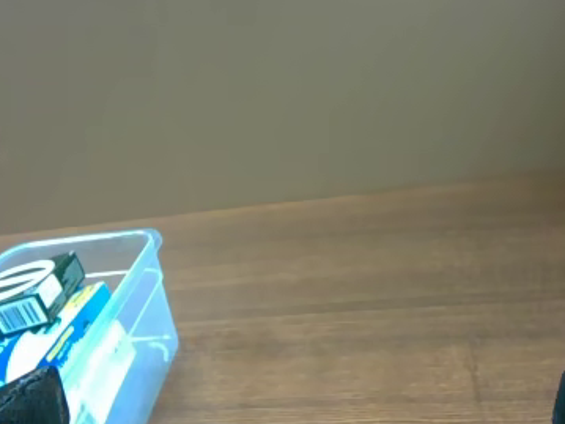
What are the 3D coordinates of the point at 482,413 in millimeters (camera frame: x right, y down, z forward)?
(123, 124, 306)

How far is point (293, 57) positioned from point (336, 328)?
0.307 metres

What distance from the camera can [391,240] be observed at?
51.3cm

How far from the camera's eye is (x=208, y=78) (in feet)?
1.924

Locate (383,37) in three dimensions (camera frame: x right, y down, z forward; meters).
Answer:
(0.109, -0.188, 0.540)

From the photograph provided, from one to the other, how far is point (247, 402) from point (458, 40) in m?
0.419

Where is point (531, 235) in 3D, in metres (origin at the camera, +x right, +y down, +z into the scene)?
(0.237, 0.022, 0.468)

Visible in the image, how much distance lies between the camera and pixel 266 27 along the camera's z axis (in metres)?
0.552

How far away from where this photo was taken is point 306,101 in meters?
0.584

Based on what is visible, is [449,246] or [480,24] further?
[480,24]

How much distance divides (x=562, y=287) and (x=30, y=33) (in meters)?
0.602

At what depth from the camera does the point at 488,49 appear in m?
0.530

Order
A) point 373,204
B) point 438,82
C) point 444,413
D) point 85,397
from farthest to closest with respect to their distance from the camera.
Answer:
point 373,204
point 438,82
point 444,413
point 85,397

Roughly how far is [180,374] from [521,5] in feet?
1.576

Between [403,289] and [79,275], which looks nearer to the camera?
[79,275]

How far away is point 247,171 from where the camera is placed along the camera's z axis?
0.634m

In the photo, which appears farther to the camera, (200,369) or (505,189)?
(505,189)

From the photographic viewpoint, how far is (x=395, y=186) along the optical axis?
24.36 inches

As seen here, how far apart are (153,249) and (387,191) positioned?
0.335 meters

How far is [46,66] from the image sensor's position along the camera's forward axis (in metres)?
0.607

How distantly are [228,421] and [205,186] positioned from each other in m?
0.358

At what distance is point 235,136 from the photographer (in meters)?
0.615

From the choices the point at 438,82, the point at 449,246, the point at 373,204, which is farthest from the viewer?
the point at 373,204
